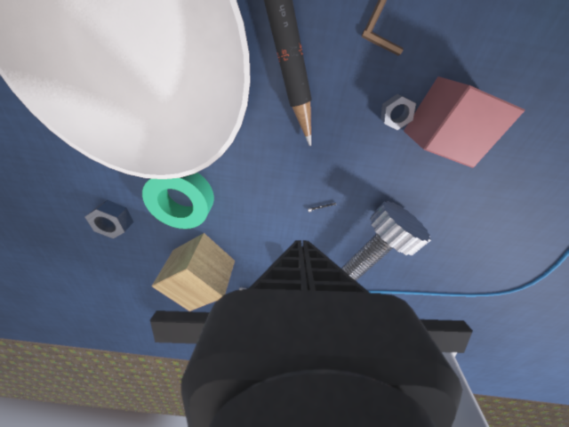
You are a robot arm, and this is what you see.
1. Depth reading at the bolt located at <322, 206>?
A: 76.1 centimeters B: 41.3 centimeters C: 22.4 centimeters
C
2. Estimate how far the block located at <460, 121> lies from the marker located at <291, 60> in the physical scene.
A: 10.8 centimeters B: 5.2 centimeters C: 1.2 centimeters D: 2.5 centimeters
A
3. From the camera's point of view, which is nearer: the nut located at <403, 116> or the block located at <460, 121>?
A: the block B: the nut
A
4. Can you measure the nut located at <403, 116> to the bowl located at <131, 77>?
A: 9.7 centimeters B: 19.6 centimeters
B
